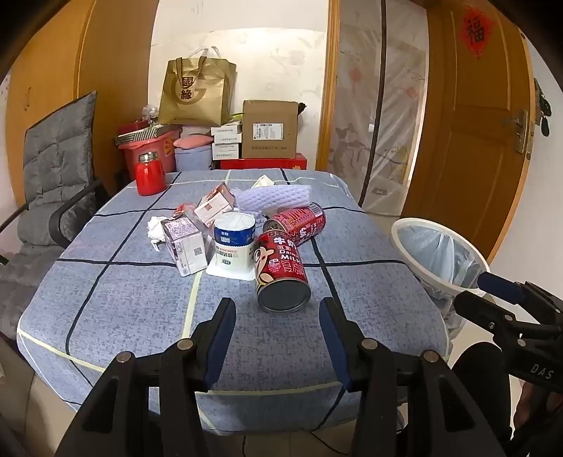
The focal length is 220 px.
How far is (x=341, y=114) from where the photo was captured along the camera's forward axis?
1154 mm

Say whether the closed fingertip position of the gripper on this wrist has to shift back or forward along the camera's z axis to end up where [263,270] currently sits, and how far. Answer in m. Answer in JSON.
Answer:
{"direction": "forward", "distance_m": 0.073}

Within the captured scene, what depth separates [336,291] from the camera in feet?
0.78

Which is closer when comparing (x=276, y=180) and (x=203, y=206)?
(x=203, y=206)

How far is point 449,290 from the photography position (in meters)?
0.24

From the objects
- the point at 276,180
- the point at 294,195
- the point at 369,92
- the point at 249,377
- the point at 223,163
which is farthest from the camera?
the point at 369,92

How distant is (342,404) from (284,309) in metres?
0.14

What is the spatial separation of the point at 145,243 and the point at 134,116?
92.0 centimetres

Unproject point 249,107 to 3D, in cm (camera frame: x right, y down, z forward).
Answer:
(-12.2, -57.4, 76.1)

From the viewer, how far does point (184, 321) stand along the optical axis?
19.1 cm

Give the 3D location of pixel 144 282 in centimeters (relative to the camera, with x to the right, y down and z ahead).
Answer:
(-16.5, 4.4, 22.6)

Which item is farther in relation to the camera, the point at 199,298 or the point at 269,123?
the point at 269,123

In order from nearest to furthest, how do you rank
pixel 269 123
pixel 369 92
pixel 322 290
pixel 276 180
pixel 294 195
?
pixel 322 290, pixel 294 195, pixel 276 180, pixel 269 123, pixel 369 92

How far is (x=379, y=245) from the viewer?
12.53 inches

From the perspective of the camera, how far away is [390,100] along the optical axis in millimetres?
1071

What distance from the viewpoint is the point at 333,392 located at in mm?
163

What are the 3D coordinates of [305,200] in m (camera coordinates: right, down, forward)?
(0.036, -0.062, 0.287)

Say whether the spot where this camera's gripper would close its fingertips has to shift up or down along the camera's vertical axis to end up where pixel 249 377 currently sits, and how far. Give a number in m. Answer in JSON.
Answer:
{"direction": "down", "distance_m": 0.076}

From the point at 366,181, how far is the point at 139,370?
161.7 centimetres

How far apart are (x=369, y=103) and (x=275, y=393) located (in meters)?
1.54

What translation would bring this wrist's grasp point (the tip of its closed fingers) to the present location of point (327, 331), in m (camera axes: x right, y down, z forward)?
(0.024, 0.007, -0.032)

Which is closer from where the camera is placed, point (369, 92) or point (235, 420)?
point (235, 420)

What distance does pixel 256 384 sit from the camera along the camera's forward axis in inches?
6.09

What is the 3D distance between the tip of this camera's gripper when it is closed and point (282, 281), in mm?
59

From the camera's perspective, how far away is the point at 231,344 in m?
0.18

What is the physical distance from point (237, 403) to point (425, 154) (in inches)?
65.58

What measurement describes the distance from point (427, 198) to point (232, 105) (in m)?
1.30
